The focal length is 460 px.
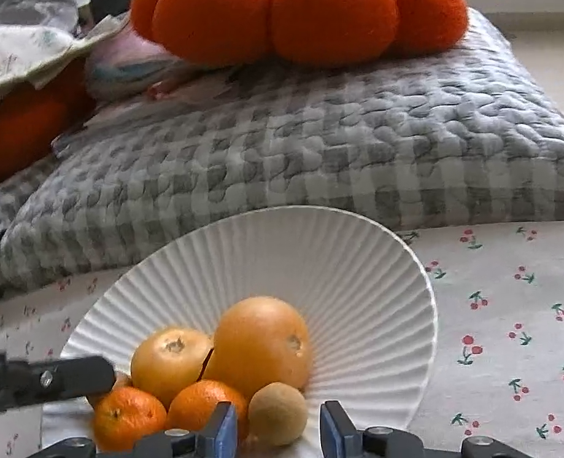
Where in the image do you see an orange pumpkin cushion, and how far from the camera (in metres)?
(297,5), 0.357 metres

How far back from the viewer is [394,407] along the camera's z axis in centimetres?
15.7

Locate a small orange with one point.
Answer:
(205,404)

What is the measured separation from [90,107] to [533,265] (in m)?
0.625

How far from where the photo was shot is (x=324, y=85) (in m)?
0.387

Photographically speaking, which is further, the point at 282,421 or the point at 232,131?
the point at 232,131

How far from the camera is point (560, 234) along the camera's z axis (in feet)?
0.819

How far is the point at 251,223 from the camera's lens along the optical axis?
0.960ft

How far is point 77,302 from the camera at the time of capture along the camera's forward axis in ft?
1.185

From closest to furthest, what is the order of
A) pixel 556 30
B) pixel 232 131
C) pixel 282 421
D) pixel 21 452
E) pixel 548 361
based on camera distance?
1. pixel 282 421
2. pixel 548 361
3. pixel 21 452
4. pixel 232 131
5. pixel 556 30

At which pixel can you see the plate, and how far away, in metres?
[340,263], 0.249 metres

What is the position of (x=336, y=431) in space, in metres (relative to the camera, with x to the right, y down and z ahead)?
(0.014, 0.051, 0.107)

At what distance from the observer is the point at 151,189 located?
1.176 feet

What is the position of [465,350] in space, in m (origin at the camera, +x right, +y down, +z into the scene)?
(0.095, 0.060, 0.217)

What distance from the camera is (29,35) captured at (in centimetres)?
55.5

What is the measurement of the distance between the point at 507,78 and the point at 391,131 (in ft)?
0.419

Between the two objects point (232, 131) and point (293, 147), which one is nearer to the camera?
point (293, 147)

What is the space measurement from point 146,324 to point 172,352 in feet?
0.205

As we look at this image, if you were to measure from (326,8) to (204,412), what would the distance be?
0.326 m

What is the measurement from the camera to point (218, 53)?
399mm
